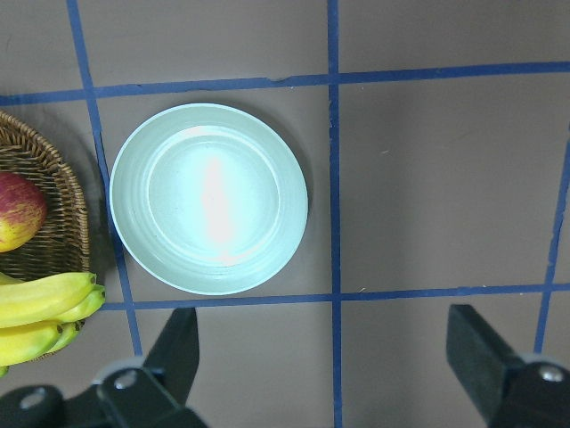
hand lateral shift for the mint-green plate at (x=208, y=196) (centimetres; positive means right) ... -10
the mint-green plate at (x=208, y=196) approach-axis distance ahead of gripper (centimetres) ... 27
